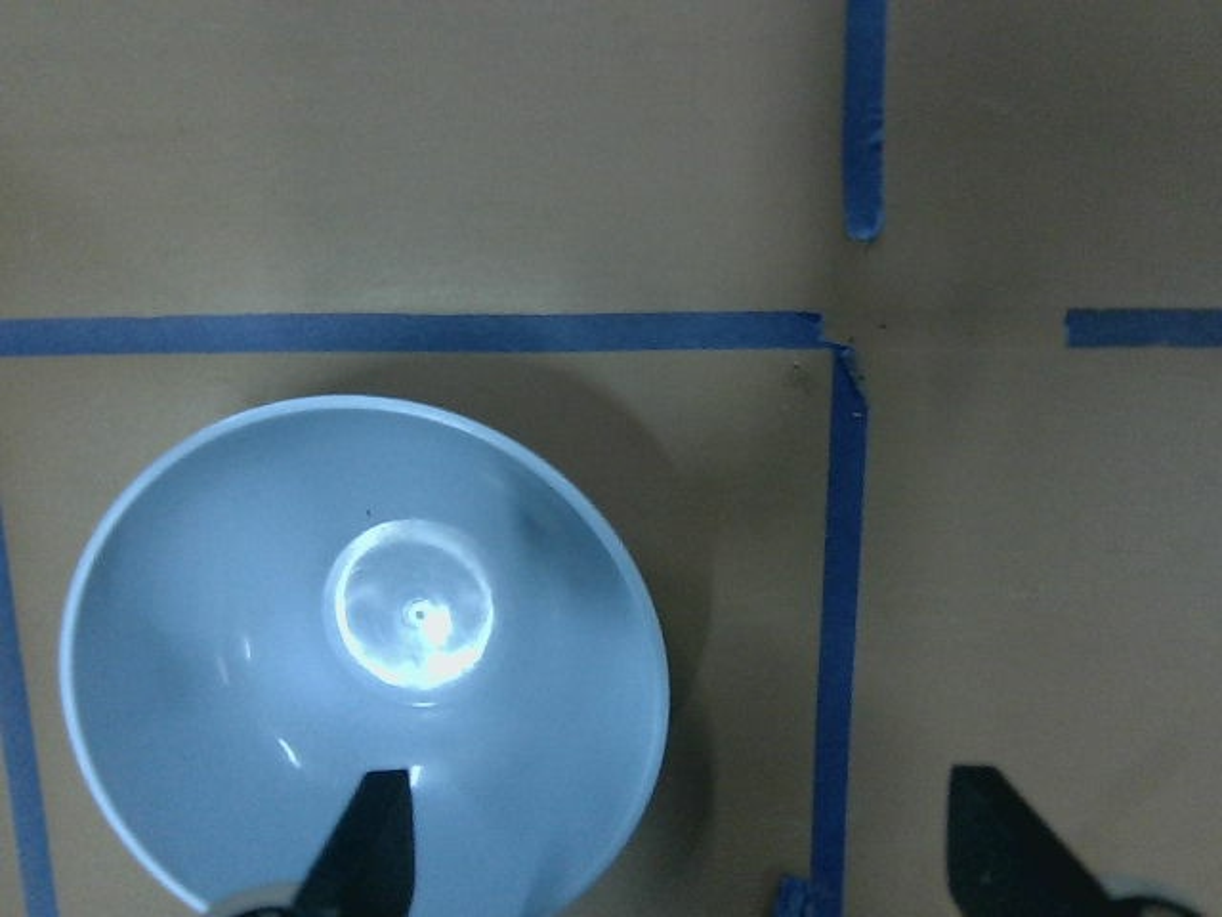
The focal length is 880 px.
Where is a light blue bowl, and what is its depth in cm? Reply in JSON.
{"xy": [340, 587], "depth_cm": 24.3}
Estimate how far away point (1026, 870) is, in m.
0.117
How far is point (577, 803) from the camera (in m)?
0.219
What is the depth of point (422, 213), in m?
0.224
